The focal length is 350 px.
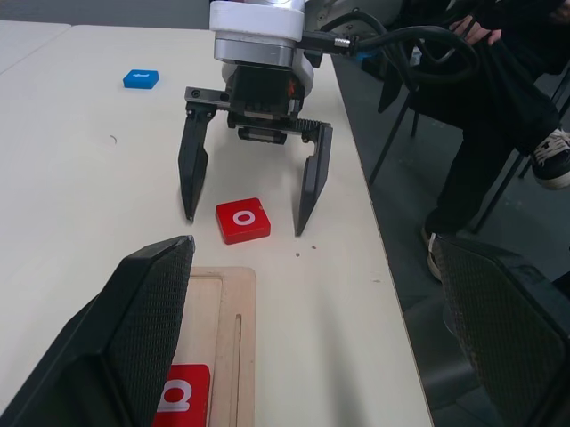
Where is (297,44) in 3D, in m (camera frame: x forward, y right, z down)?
(0.177, 0.006, -0.089)

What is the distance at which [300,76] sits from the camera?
209mm

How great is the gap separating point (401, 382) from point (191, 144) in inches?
7.18

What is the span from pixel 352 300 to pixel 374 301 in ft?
0.042

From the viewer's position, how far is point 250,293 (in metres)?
0.195

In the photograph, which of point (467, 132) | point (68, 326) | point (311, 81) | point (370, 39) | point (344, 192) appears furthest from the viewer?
point (467, 132)

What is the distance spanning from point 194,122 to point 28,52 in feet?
1.277

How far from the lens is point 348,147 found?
1.043ft

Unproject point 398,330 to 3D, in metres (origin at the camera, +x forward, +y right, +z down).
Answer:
(0.187, 0.060, 0.059)

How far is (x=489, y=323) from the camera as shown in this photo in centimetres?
7.6

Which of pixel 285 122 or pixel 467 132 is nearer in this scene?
pixel 285 122

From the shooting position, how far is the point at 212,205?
25.1cm

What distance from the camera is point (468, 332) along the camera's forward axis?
8.5cm

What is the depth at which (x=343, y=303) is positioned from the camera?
19.7 cm

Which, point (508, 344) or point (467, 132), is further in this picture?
point (467, 132)

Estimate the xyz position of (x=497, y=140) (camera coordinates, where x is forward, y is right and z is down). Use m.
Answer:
(0.985, 0.599, -0.223)

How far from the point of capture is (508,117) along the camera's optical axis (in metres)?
0.918

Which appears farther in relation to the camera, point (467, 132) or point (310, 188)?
point (467, 132)

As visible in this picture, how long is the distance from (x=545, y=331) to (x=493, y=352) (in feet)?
0.056

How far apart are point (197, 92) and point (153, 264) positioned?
0.586ft

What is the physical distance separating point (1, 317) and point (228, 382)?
0.126m

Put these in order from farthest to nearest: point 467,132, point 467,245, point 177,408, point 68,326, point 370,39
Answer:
point 467,132, point 370,39, point 177,408, point 467,245, point 68,326

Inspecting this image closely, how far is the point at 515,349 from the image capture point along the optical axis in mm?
68
